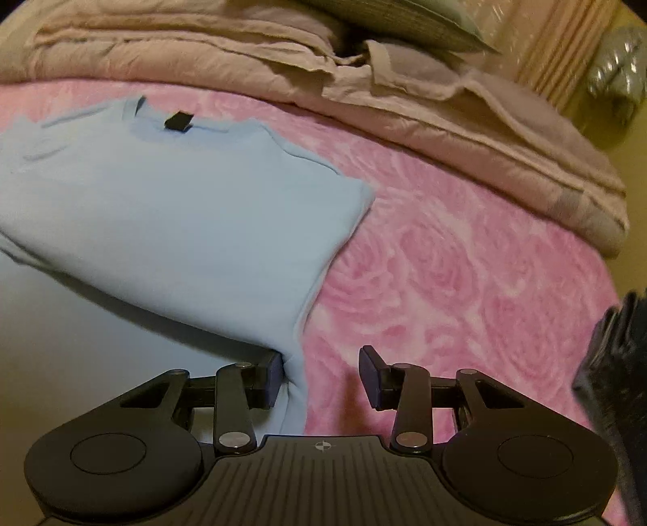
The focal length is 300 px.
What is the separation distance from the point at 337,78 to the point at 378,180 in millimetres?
160

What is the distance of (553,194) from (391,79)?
0.345 metres

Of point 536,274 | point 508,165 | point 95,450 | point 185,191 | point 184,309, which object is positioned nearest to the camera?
point 95,450

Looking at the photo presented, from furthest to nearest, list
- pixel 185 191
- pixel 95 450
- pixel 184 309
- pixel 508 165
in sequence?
pixel 508 165 > pixel 185 191 > pixel 184 309 > pixel 95 450

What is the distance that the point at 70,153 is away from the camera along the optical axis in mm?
221

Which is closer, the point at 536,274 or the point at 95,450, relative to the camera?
the point at 95,450

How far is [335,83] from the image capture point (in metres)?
0.341

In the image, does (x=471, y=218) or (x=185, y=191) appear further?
(x=471, y=218)

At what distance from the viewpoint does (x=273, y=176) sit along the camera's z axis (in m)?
0.263

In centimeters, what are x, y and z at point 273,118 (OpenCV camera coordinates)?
(-5.6, -21.0, 35.1)

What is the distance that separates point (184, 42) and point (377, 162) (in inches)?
13.65

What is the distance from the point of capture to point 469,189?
40.1 cm

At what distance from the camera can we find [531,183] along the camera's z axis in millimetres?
399

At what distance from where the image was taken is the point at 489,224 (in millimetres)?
356

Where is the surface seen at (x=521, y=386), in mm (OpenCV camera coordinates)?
(171, 87, 204)

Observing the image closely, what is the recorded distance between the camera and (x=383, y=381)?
0.330 ft

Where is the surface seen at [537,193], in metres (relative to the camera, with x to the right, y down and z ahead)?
(0.378, -0.153, 0.410)

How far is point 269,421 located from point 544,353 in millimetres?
272

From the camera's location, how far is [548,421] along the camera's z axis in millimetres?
54

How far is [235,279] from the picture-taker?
162 mm

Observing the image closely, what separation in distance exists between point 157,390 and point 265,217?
5.75 inches

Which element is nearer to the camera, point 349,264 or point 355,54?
point 349,264

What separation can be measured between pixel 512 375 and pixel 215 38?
54.9 centimetres
